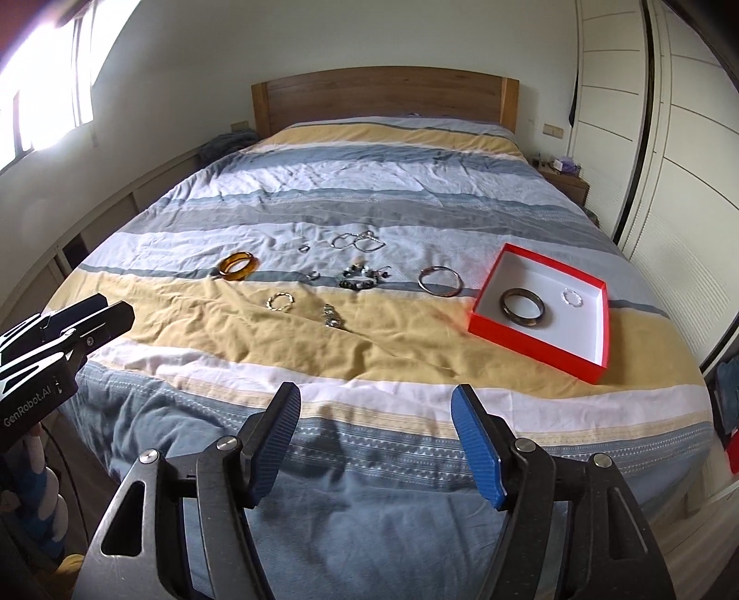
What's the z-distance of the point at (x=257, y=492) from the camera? Roughly 6.1 centimetres from the viewpoint.
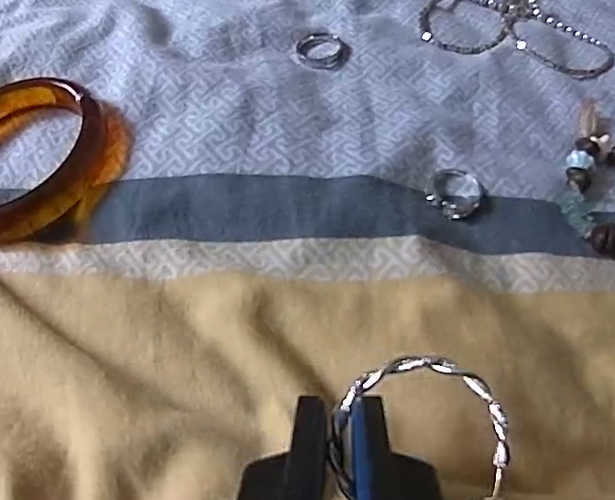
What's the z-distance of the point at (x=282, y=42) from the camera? Roughly 23.4 centimetres from the viewpoint.
